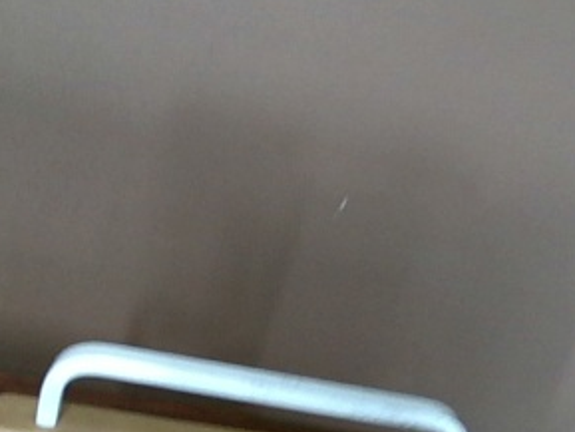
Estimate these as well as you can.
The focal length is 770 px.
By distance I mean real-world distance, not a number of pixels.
What's the straight distance from the point at [28, 367] over to the point at [227, 247]? Use a full sentence.
The estimated distance from the point at [227, 247] to the point at [28, 367] is 0.13 m.
From where this photo was taken, how far away is the point at [227, 247]? Use a full sentence.
The camera is separated from the point at [227, 247] by 0.42 m.
Does the point at [373, 395] lie farther from the camera than the point at [28, 367]? Write 1 for yes and 0 for no.
0
Let me know the depth of the point at [255, 74]. Use a full sentence.
Along the camera's viewing axis, the point at [255, 74] is 0.39 m out.
Judging from the image, how far is the point at [255, 74] from the point at [534, 142]? Use a full sentence.
The Euclidean distance from the point at [255, 74] to the point at [534, 142] measures 0.15 m.
Could you estimate how far the point at [110, 235] is from the camera? Use a full sentence.
The scene depth at the point at [110, 235] is 0.41 m.
Where along the depth axis is the point at [474, 186], counting from the camera? Use a full sentence.
The photo places the point at [474, 186] at a depth of 0.42 m.
